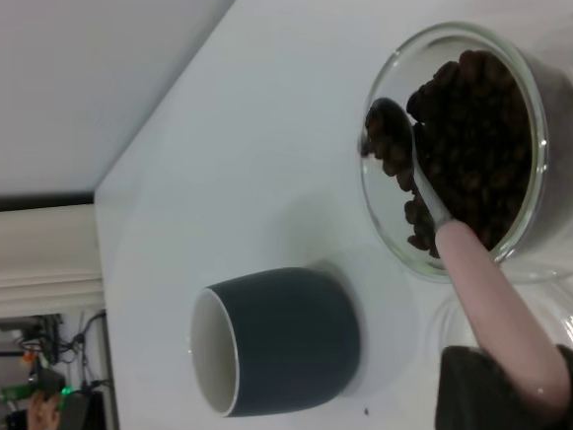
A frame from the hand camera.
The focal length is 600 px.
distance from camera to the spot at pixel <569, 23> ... 24.9cm
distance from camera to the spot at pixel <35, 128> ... 71.2cm
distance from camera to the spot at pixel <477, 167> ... 20.9cm
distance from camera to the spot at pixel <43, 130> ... 71.8cm
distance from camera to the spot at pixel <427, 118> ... 21.7cm
